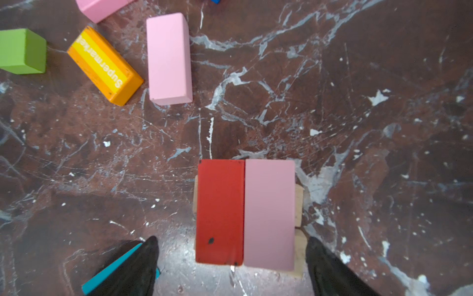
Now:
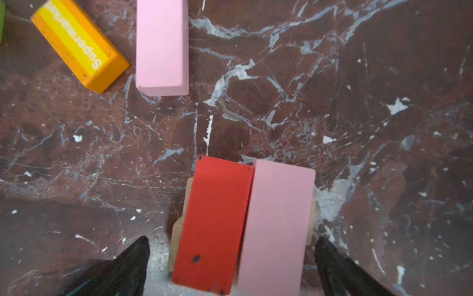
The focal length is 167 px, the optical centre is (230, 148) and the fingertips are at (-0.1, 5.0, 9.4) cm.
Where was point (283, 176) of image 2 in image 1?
[268, 170]
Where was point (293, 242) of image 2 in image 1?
[283, 224]
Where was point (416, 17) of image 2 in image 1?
[394, 14]
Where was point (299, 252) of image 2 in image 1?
[290, 232]
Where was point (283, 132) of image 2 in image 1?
[274, 128]
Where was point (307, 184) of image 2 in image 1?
[289, 175]
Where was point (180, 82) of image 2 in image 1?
[184, 92]
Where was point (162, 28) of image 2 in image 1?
[168, 48]
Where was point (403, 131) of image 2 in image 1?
[384, 120]
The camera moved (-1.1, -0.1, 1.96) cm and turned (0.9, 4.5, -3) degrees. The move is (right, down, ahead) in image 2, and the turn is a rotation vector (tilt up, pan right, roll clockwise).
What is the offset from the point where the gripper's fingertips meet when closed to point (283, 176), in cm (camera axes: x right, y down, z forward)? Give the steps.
In image 1: (268, 170)
Lens distortion: small
With the camera's turn undone = (268, 170) rotated by (-0.9, -4.5, 3) degrees = (253, 174)
Parallax in x = 253 - 283 = -30 px
Pixels from centre = 253 - 230 = 23 px
Depth = (focal length × move right - pixels from centre × move ahead) / parallax = (167 × (-1.1) - 23 × 1.96) / (-30) = (-183.7 - 45.08) / (-30) = -228.78 / (-30) = 7.6 cm
Right of the camera = (x - centre x) × depth / focal length = (283 - 230) × 7.6 / 167 = 2.4 cm
Down from the camera = (y - centre y) × depth / focal length = (176 - 148) × 7.6 / 167 = 1.3 cm
Offset = (right, down, depth) - fingertips = (2.4, 1.3, 7.6) - (-0.1, 5.0, 9.4) = (2.5, -3.7, -1.8) cm
Between the fingers? no
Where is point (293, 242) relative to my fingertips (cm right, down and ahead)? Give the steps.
In image 1: (283, 224)
Lens distortion: small
With the camera's turn undone = (283, 224) rotated by (-0.9, -4.5, 3) degrees = (265, 228)
Parallax in x = 265 - 293 = -28 px
Pixels from centre = 265 - 230 = 35 px
Depth = (focal length × move right - pixels from centre × move ahead) / parallax = (167 × (-1.1) - 35 × 1.96) / (-28) = (-183.7 - 68.6) / (-28) = -252.3 / (-28) = 9.0 cm
Right of the camera ≈ 3.4 cm
Down from the camera ≈ 4.7 cm
Offset = (right, down, depth) - fingertips = (3.4, 4.7, 9.0) - (-0.1, 5.0, 9.4) = (3.5, -0.3, -0.4) cm
Between the fingers? maybe
